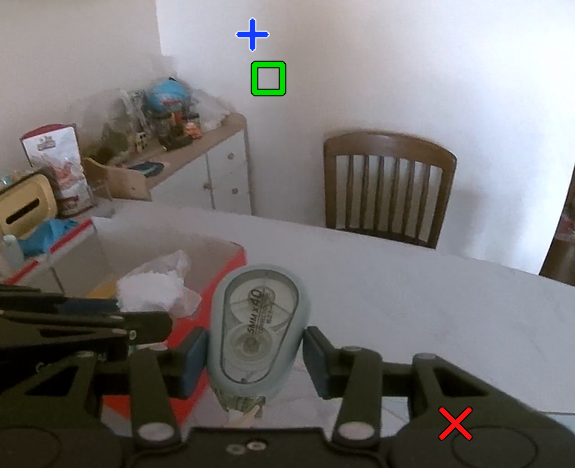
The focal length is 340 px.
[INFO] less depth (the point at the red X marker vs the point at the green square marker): the point at the red X marker
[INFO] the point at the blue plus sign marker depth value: 41.4 inches
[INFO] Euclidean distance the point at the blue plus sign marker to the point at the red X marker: 49.4 inches
